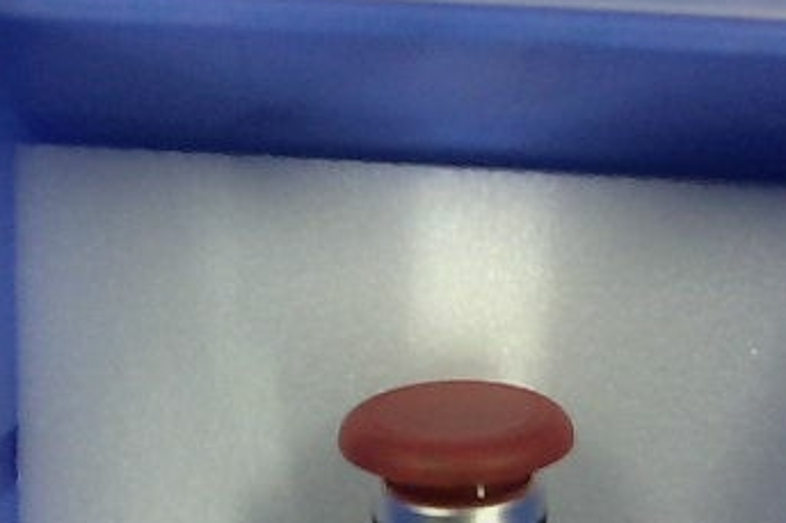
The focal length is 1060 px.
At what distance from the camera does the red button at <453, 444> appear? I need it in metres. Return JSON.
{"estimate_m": 0.17}
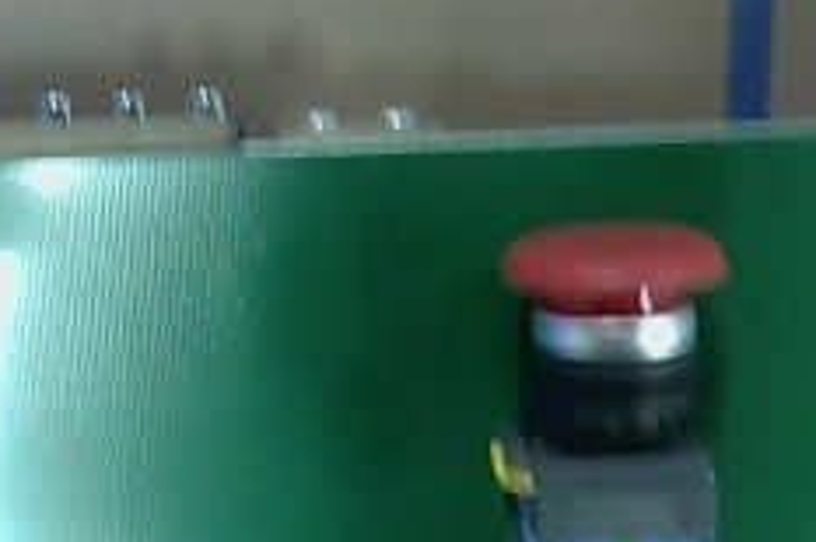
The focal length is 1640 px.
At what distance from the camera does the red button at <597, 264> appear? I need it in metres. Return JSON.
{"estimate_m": 0.31}
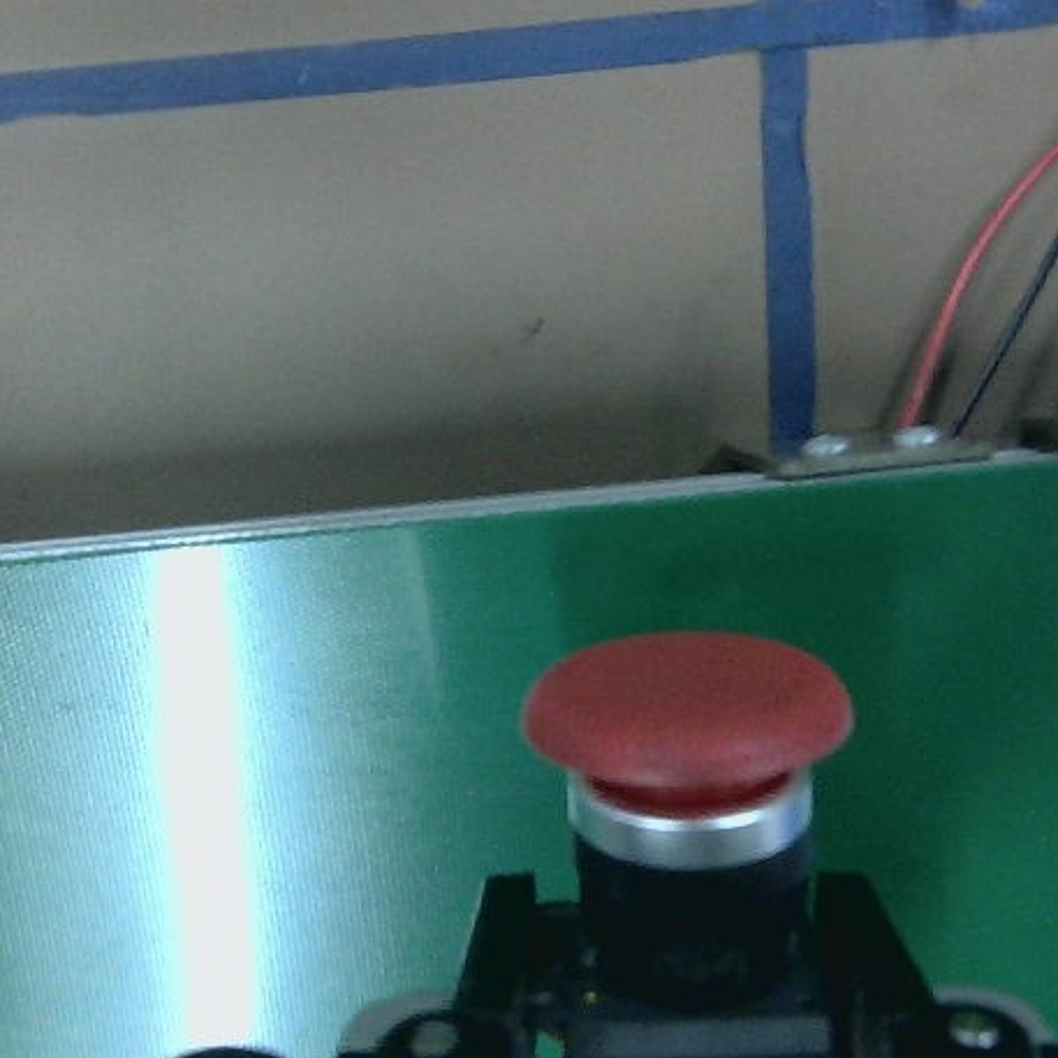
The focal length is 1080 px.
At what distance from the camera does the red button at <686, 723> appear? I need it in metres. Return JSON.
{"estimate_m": 0.13}
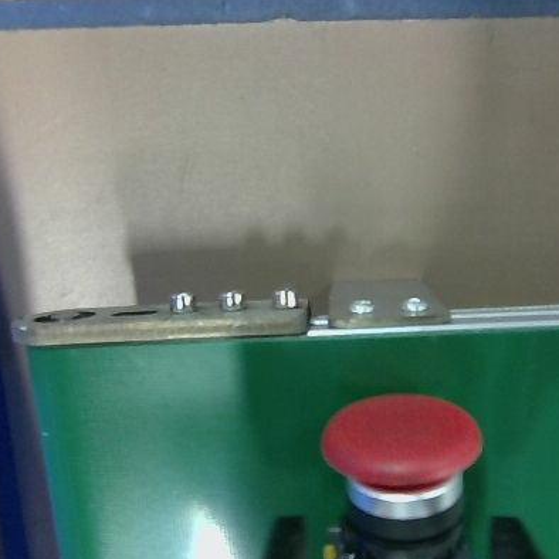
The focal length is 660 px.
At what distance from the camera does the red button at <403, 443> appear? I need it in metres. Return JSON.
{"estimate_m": 0.18}
